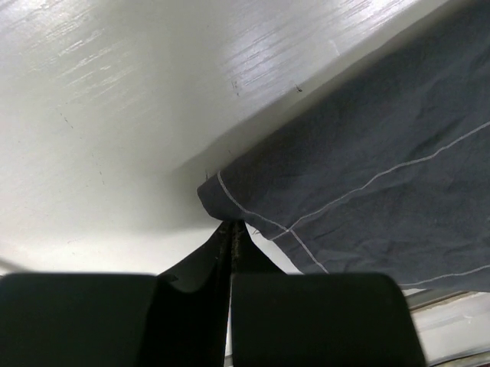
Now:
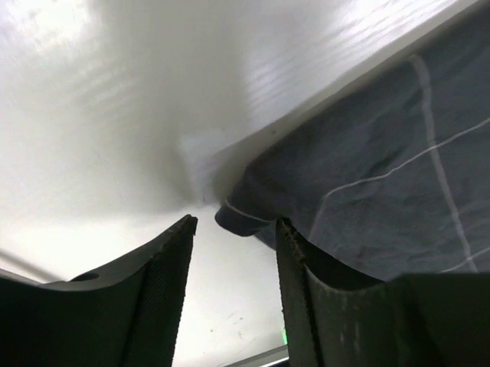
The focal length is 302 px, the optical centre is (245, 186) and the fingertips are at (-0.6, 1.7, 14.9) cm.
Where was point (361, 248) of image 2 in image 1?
[390, 243]
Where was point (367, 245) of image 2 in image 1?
[397, 240]
